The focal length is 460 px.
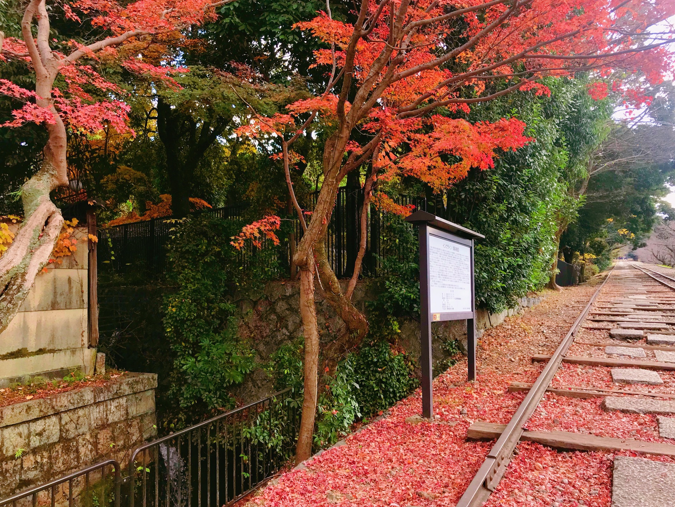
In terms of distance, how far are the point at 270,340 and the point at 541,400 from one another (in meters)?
5.74

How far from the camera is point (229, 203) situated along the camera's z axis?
598 inches

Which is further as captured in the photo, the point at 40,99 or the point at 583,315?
the point at 583,315

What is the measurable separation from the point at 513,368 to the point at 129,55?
8606 mm

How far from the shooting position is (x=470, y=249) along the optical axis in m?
7.13

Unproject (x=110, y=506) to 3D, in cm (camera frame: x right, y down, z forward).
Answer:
(-366, 406, 741)

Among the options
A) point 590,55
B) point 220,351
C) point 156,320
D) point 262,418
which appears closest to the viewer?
point 590,55

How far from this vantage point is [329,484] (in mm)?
4106

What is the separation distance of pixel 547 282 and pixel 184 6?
16187 millimetres

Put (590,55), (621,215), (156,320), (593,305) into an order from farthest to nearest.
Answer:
(621,215) → (593,305) → (156,320) → (590,55)

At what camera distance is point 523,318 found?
12.4m

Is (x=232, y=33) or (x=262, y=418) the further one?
(x=232, y=33)

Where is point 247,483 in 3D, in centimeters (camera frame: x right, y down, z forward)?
(-161, 408, 816)

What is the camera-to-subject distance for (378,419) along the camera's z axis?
5971mm

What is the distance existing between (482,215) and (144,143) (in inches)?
473

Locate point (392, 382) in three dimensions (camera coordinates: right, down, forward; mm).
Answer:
(1007, 2365, 8409)

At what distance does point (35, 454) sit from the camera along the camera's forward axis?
6.51m

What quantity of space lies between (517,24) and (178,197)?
9.97 metres

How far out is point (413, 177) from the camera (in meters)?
10.00

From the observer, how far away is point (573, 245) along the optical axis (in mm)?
28382

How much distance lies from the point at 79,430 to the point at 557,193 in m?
12.5

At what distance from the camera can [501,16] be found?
16.6ft

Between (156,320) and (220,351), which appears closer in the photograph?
(220,351)
